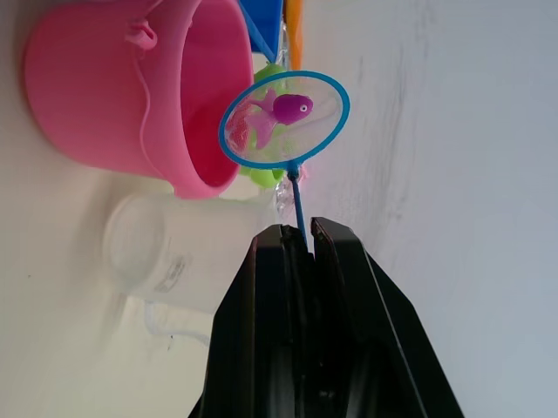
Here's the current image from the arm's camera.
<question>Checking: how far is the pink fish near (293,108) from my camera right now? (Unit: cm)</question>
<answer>Roughly 18.1 centimeters</answer>
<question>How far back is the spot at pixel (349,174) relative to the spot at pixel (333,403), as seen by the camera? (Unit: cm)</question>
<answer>Roughly 62.1 centimeters</answer>
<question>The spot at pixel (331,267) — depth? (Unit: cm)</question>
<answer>Roughly 6.8 centimeters</answer>
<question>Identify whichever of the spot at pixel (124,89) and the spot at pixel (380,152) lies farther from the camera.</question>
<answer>The spot at pixel (380,152)</answer>
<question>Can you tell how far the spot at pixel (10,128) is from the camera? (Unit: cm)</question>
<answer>Roughly 14.7 centimeters</answer>
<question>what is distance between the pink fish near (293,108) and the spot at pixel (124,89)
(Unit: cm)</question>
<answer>Roughly 8.3 centimeters</answer>
